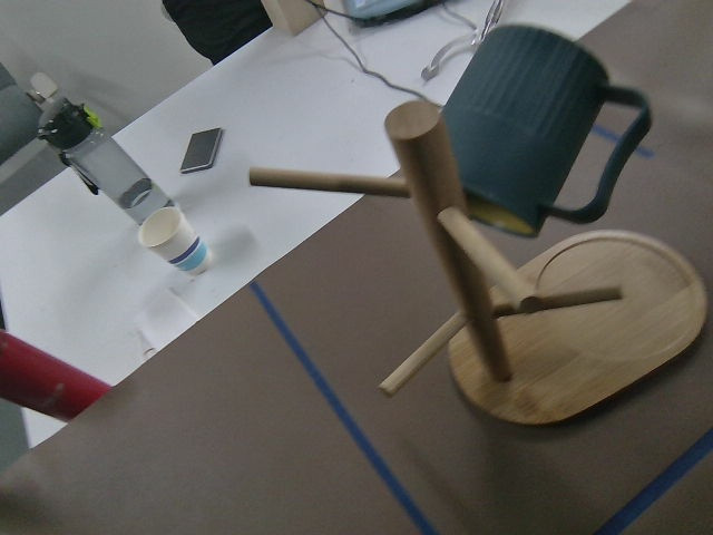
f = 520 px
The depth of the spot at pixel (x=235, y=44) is 1277 mm.
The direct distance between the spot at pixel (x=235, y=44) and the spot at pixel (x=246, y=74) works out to 235 mm.
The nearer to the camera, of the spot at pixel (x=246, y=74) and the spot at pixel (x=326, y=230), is the spot at pixel (x=326, y=230).
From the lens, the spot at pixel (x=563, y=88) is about 251 mm away.
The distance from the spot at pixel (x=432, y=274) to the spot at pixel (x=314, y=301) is 129 mm.
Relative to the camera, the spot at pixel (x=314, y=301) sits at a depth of 554 mm.
